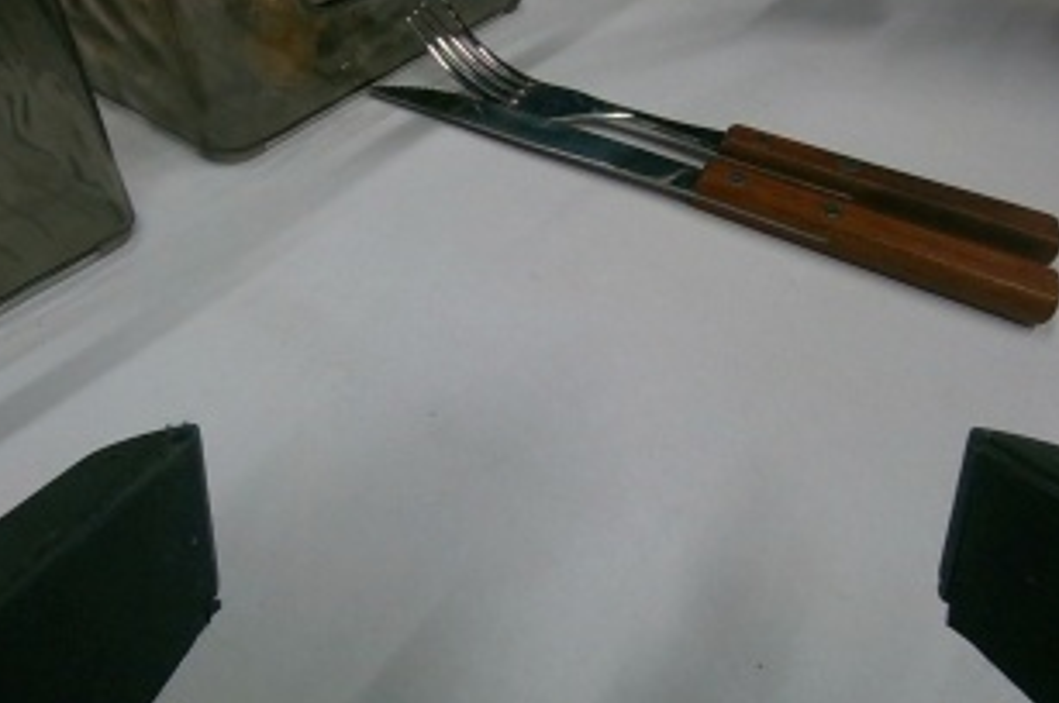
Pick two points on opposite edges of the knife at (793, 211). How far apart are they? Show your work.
Actual size ~ 18.4 cm
Edges: (450, 93), (1056, 302)
Size in the image = sqrt((1056 - 450)**2 + (302 - 93)**2) = 641 px
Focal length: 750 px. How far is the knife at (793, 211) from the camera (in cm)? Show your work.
Distance from the camera = focal length * actual size / size in the image = 750 * 18.4 / 641 = 21.5 cm
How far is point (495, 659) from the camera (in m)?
0.134
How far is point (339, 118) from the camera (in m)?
0.232
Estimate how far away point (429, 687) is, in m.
0.130
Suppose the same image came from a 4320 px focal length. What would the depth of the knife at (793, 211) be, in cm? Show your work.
Distance from the camera = focal length * actual size / size in the image = 4320 * 18.4 / 641 = 124.0 cm
